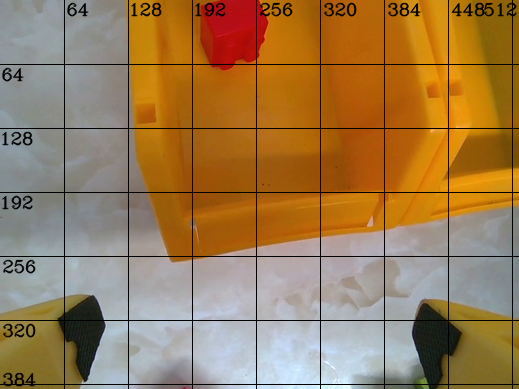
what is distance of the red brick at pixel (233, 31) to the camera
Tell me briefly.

16.7 centimeters.

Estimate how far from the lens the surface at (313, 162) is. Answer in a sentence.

It's 19.8 centimeters away.

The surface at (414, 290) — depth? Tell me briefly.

About 20.2 centimeters.

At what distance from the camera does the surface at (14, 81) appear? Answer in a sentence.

That's 17.9 centimeters.

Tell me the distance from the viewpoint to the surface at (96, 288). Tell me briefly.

Roughly 17.4 centimeters.

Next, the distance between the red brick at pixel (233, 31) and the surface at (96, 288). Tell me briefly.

Roughly 15.7 centimeters in a straight line.

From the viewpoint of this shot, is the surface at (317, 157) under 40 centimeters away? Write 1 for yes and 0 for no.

1

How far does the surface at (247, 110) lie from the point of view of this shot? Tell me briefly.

About 19.6 centimeters from the camera.

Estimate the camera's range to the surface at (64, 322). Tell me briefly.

Looks like 7.8 centimeters.

